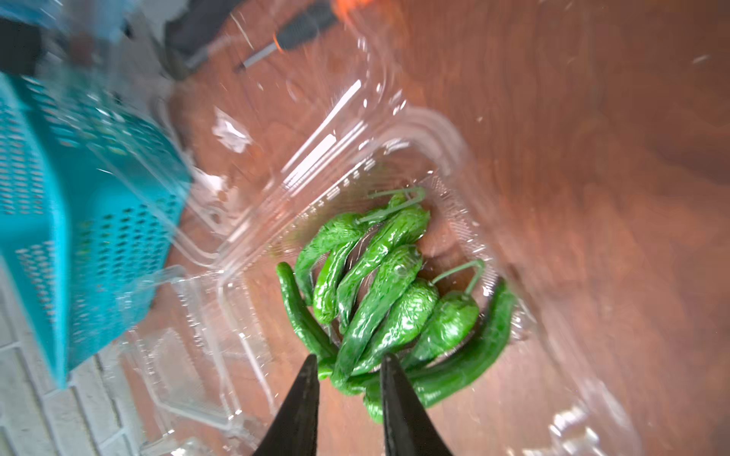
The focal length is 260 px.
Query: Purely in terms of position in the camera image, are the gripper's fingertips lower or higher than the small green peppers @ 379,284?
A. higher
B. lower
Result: B
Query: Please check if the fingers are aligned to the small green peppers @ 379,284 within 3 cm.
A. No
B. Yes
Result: B
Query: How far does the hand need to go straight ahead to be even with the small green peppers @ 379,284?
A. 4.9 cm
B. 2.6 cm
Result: A
